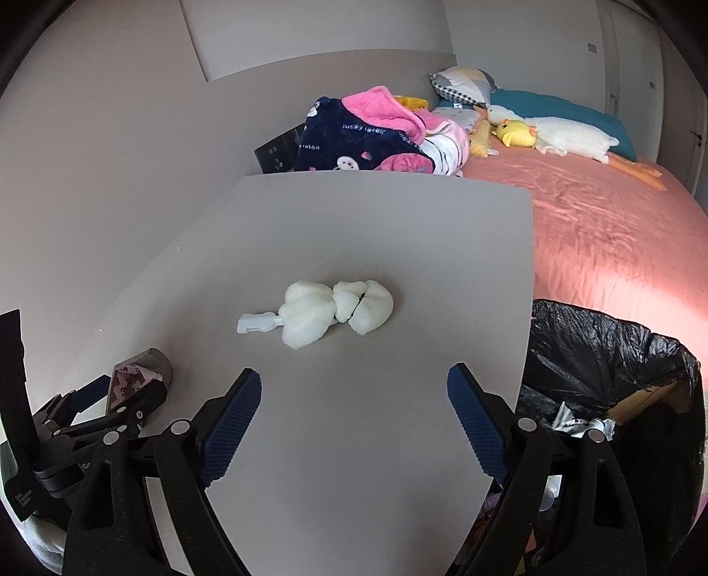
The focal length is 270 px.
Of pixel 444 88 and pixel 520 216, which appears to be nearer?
pixel 520 216

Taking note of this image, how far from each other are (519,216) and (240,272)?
0.285 m

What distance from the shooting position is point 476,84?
45.07 inches

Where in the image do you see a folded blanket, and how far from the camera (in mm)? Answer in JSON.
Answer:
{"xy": [376, 132], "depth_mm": 443}

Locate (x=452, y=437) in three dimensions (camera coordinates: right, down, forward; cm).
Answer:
(5.2, 7.4, 12.4)

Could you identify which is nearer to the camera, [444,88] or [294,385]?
[294,385]

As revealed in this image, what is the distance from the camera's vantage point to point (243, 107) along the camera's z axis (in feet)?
1.324

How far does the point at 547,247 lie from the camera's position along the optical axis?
1.873 ft

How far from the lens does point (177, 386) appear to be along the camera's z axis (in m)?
0.180

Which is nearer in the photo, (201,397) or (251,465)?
(251,465)

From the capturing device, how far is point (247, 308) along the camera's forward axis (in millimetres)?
219

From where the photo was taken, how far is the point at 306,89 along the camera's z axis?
1.699 ft

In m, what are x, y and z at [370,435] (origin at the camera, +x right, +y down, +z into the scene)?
(0.009, 0.075, 0.135)

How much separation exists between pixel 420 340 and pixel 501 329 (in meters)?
0.055

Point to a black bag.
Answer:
(610,367)

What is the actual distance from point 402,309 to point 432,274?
39 millimetres

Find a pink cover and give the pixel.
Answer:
(610, 231)

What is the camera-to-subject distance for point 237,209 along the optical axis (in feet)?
1.195

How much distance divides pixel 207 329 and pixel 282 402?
10.8 centimetres

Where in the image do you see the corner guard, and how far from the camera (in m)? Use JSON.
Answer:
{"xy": [139, 375], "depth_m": 0.175}

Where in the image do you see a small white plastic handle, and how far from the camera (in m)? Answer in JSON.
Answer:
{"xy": [256, 323], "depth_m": 0.190}

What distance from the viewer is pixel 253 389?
0.102 meters
